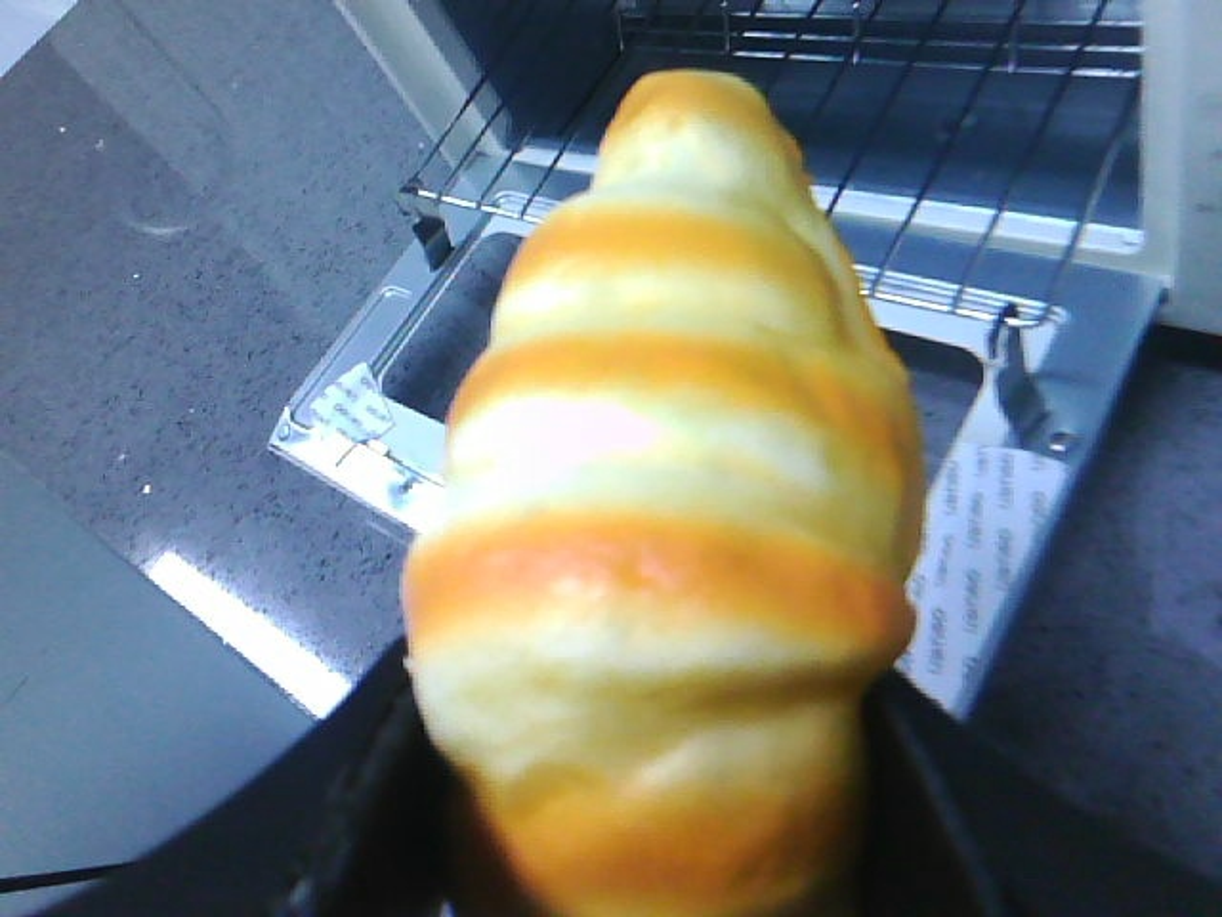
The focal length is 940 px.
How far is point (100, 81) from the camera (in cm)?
78.9
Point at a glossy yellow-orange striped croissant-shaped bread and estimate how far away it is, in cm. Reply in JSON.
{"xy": [655, 591], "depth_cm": 8.4}
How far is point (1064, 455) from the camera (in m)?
0.247
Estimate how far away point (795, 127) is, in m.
0.389
